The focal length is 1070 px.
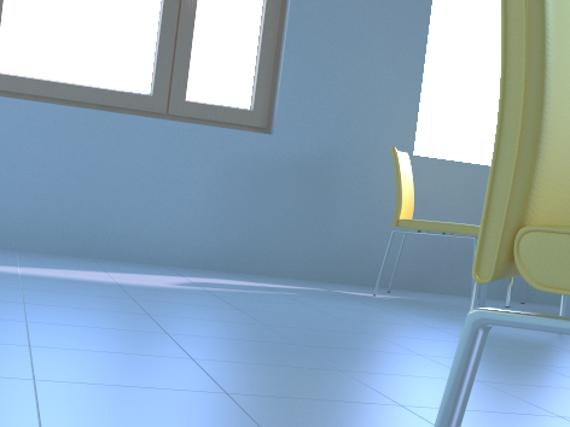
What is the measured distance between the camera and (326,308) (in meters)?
4.03

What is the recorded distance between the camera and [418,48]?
5.58 meters

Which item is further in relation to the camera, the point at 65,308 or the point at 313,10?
the point at 313,10

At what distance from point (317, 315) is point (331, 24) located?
2.19 meters

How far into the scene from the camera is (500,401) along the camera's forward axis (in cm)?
230

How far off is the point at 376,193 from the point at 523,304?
38.8 inches

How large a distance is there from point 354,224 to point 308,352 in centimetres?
284

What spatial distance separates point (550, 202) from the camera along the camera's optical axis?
0.71m

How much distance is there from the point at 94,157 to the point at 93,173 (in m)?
0.08

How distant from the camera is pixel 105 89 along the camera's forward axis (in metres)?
5.24

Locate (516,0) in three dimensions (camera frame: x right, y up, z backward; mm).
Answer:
(144, 133, -666)

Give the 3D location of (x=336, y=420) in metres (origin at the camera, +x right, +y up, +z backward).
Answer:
(0.09, -0.36, -1.87)

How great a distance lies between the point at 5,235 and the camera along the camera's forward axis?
16.7ft

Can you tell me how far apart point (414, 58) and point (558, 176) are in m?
4.94

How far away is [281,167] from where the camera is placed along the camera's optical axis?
542 centimetres

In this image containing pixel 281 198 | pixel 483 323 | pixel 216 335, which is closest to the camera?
pixel 483 323

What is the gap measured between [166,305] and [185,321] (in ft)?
1.23

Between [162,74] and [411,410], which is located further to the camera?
[162,74]

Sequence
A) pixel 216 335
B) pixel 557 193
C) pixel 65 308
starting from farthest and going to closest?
1. pixel 65 308
2. pixel 216 335
3. pixel 557 193

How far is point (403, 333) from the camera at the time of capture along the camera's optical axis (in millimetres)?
3455

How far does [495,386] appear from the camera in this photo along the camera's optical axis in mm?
2511

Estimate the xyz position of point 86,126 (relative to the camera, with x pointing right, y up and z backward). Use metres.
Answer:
(-0.95, 0.42, -5.17)

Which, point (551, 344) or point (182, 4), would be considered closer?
point (551, 344)
